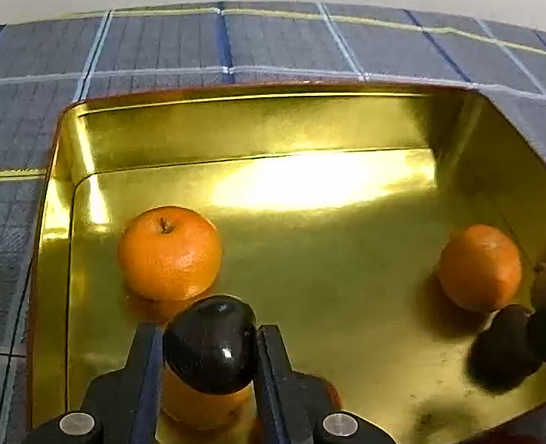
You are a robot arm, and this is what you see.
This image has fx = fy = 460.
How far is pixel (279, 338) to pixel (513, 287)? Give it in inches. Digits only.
5.4
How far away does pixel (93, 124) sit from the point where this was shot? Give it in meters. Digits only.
0.205
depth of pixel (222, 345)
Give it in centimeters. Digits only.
11.0
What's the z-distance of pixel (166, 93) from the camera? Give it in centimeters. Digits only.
20.8
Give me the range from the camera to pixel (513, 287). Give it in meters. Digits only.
0.189
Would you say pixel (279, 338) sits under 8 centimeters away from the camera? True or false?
False.
